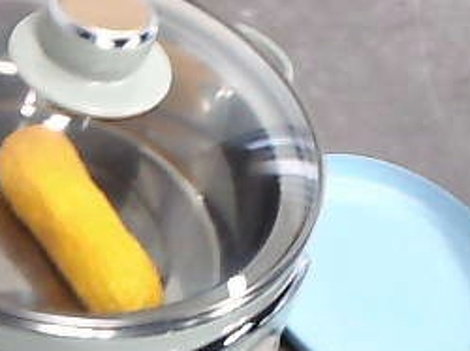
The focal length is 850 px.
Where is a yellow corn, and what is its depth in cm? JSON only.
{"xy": [79, 220], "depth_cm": 41.3}
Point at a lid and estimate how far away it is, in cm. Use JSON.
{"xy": [49, 132], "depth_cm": 45.1}
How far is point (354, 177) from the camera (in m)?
0.60
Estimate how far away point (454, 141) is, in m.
0.70
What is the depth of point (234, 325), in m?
0.35
